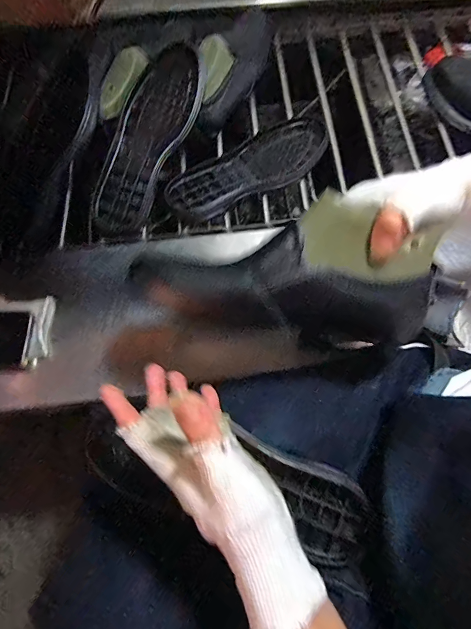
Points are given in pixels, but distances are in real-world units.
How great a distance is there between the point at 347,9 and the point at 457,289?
1.958ft

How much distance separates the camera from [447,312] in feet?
1.510

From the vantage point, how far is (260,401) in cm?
42.9

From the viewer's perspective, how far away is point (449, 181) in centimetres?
33.0

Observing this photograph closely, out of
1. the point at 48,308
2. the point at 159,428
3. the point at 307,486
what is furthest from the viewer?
the point at 48,308

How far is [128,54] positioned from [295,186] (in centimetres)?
32.7

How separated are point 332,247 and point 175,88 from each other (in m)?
0.398

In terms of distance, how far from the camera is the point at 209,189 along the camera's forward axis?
58.2 centimetres

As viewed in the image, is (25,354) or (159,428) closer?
(159,428)

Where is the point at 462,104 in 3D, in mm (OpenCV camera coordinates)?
(373, -345, 607)

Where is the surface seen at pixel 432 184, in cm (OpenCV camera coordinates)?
(17.7, -11.6, 33.1)

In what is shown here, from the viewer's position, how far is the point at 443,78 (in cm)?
60.4

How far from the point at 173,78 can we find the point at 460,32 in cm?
61.1

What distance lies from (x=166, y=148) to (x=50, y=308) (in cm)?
29.7

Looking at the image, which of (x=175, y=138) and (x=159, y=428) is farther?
(x=175, y=138)

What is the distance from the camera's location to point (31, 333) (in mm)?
475

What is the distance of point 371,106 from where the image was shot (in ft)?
2.501

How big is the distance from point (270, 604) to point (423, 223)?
0.306 metres

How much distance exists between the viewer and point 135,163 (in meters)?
0.564

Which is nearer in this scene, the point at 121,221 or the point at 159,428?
the point at 159,428

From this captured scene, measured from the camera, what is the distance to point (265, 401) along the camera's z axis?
0.428 meters

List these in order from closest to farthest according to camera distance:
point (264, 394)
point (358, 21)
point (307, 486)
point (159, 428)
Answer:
point (159, 428) → point (307, 486) → point (264, 394) → point (358, 21)

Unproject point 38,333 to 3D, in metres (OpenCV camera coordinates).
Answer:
(-0.253, 0.024, 0.475)
